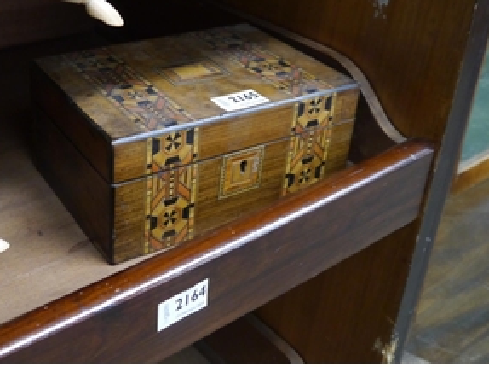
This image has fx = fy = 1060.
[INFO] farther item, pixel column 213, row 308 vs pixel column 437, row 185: pixel column 437, row 185
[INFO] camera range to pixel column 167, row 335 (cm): 82.0
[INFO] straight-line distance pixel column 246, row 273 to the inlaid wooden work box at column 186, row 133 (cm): 12.1
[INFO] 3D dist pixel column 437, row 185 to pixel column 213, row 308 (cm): 26.6
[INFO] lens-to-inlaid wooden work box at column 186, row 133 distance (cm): 85.7
